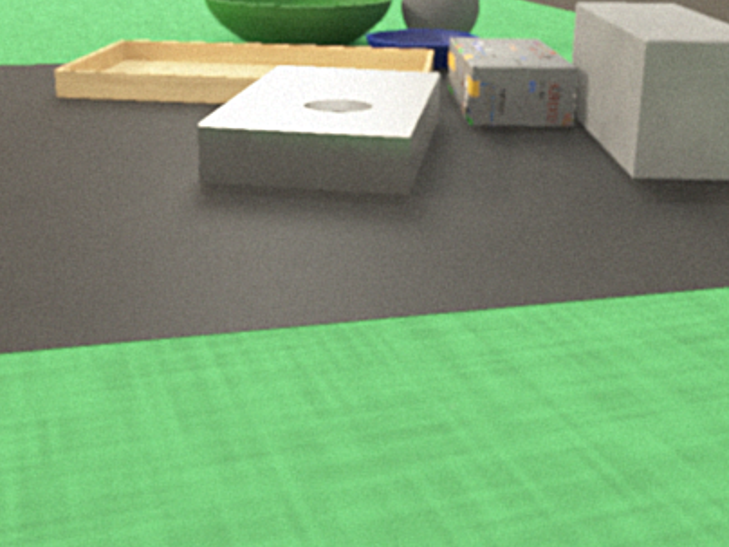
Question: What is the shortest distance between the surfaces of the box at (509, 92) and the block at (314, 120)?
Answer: About 14 mm

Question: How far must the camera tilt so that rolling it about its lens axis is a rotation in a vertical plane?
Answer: About 21 degrees

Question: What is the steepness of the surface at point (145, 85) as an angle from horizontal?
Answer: About 90 degrees

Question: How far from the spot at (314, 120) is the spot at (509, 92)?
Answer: About 130 mm

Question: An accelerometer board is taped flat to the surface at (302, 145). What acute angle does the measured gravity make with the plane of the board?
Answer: About 0 degrees

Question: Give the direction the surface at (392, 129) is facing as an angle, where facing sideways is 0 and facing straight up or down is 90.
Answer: About 88 degrees

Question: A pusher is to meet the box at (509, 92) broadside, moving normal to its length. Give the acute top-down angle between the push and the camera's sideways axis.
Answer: About 2 degrees

